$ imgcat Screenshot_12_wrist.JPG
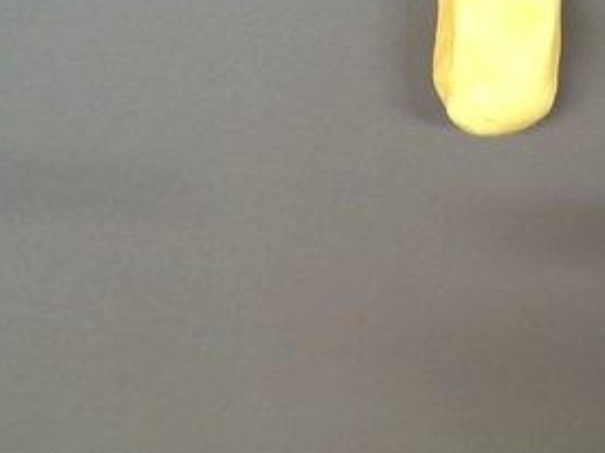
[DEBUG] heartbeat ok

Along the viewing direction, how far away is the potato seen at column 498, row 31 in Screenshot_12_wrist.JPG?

35.1 centimetres

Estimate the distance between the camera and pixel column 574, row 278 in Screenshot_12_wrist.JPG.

43.0 centimetres

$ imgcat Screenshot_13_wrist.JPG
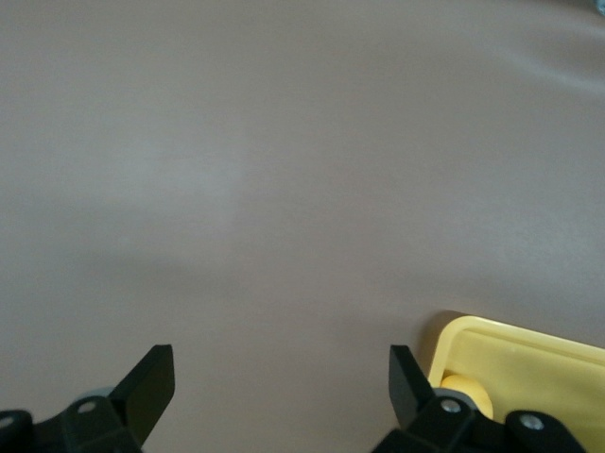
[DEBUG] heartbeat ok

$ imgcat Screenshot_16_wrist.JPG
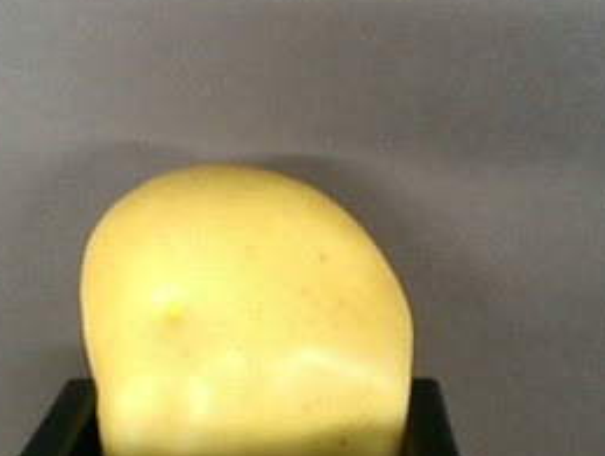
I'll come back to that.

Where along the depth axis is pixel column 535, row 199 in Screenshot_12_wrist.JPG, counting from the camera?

42.1 centimetres

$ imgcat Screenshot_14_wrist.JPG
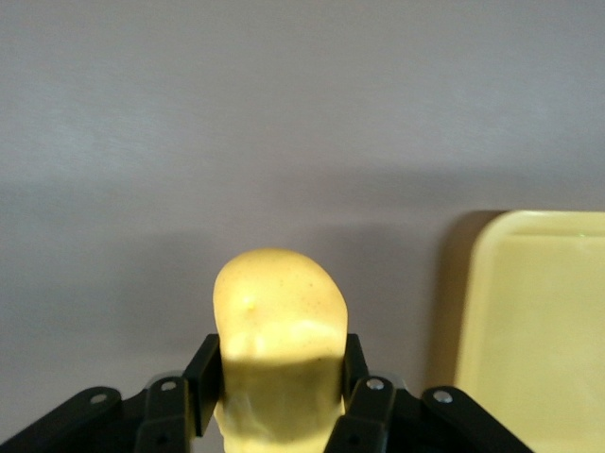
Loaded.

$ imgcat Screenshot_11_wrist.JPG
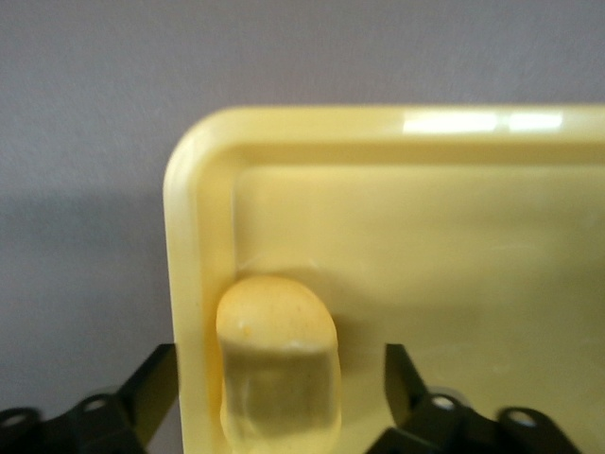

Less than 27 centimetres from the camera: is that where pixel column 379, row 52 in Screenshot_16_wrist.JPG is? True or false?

true

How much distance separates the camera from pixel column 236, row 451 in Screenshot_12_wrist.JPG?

51.2 centimetres

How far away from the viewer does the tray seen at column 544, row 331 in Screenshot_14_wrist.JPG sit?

30.4 centimetres

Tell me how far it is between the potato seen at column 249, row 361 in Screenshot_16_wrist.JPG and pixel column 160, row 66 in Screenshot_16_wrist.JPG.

6.1 centimetres

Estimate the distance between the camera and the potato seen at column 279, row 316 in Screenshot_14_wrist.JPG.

13.3 centimetres

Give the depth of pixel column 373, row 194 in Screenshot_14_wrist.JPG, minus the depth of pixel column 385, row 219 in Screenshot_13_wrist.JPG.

-17.2 centimetres

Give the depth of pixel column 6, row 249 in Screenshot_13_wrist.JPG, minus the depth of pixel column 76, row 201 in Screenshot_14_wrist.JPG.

24.1 centimetres

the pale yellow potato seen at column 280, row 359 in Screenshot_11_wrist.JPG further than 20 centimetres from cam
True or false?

false

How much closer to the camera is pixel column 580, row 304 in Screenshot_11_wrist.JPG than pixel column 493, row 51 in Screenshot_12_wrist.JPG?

15.9 centimetres

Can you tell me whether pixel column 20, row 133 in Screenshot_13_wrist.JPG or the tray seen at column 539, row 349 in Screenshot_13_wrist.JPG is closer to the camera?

the tray seen at column 539, row 349 in Screenshot_13_wrist.JPG

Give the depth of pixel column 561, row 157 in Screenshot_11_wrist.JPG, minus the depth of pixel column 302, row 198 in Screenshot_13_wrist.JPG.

-27.8 centimetres

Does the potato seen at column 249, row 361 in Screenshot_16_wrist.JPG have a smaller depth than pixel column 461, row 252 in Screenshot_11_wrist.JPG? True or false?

true

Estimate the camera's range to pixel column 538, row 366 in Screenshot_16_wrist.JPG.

18.4 centimetres

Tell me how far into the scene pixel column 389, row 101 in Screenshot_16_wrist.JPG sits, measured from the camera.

16.8 centimetres

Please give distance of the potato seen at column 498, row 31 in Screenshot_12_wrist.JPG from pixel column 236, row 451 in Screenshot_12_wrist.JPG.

29.2 centimetres

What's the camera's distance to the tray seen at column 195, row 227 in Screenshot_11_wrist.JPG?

17.9 centimetres

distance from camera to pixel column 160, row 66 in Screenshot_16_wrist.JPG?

16.5 centimetres

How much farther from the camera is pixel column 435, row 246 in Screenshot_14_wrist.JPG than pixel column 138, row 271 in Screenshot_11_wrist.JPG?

8.5 centimetres

